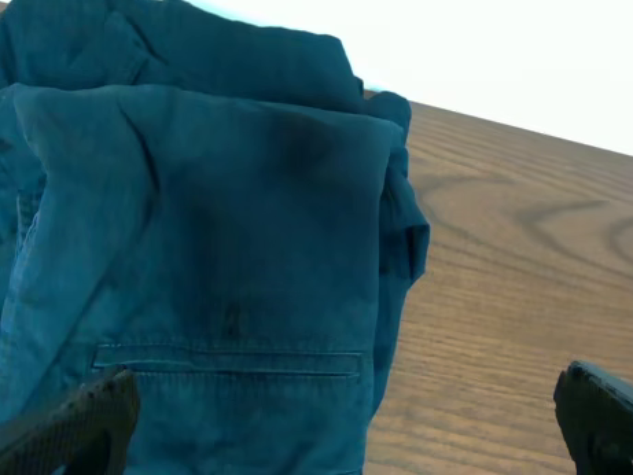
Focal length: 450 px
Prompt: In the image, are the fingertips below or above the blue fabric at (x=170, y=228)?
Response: In the image, the fingertips are below the blue fabric at (x=170, y=228).

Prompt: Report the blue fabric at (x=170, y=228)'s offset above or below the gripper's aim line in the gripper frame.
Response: The up/down move of the end effector in its own frame that lines it up with the blue fabric at (x=170, y=228) is 3.9 centimetres down.

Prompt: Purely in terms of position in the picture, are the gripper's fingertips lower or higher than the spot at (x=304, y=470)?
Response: In the picture, the gripper's fingertips appear higher than the spot at (x=304, y=470).

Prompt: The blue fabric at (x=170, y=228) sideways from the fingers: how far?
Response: 10.1 centimetres left to line up with the blue fabric at (x=170, y=228).

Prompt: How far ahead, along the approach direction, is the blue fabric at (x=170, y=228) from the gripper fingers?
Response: 15.6 centimetres forward.

